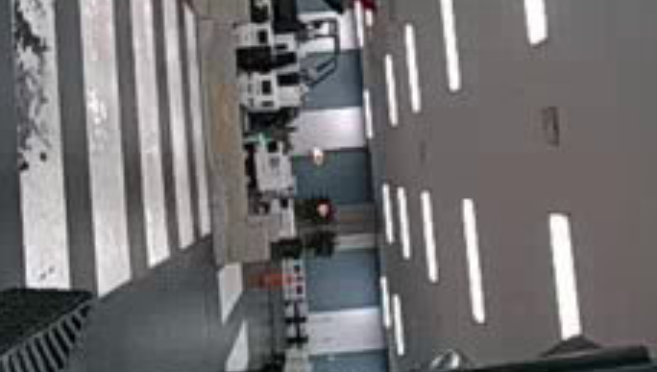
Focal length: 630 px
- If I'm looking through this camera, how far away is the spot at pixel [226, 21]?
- Approximately 670.1 centimetres
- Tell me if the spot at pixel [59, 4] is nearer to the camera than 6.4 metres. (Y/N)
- Y
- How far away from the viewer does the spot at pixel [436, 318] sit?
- Approximately 877.4 centimetres
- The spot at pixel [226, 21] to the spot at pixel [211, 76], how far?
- Approximately 62.7 centimetres
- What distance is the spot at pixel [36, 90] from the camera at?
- Approximately 247.3 centimetres
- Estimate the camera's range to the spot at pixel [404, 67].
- Approximately 915.4 centimetres
